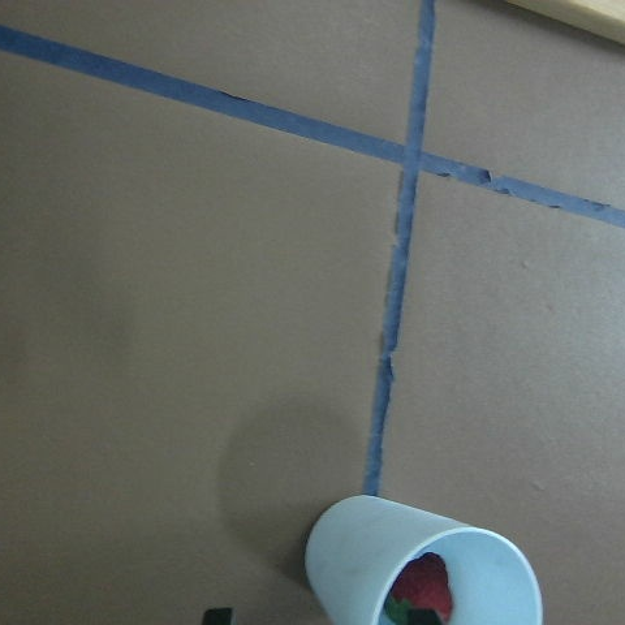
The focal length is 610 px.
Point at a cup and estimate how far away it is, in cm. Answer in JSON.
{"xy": [366, 537], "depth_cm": 24.8}
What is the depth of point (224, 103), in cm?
27.8
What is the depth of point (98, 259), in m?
0.259
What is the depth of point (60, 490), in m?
0.253
